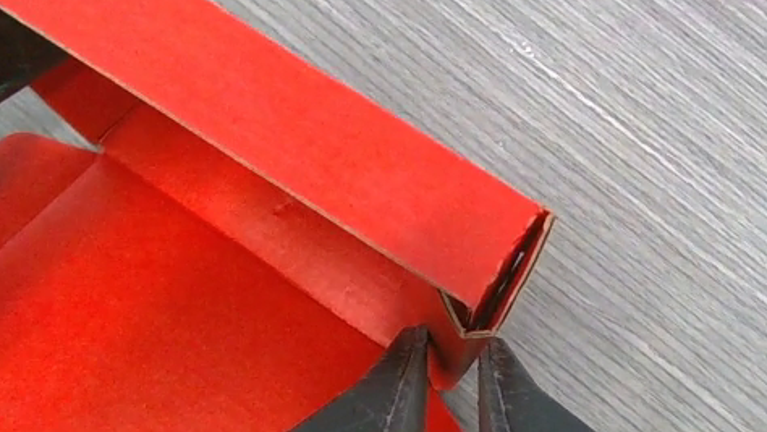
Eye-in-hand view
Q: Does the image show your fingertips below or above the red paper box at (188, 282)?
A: Below.
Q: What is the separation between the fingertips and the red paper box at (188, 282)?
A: About 7.3 centimetres.
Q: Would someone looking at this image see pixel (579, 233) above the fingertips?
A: Yes.
